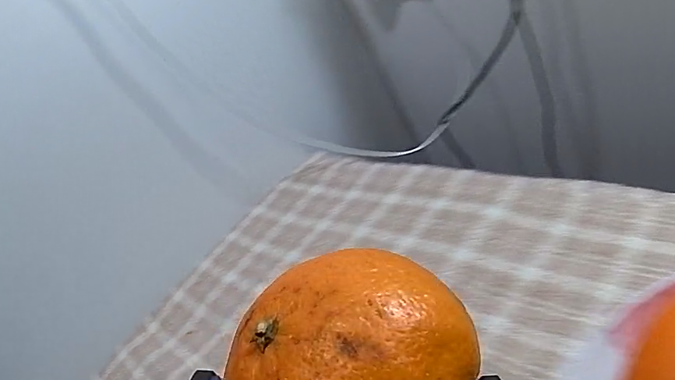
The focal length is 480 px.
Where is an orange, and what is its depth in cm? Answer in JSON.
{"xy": [352, 364], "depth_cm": 10.1}
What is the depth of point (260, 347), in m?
0.11
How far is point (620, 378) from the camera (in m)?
0.14
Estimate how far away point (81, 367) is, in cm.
42.5
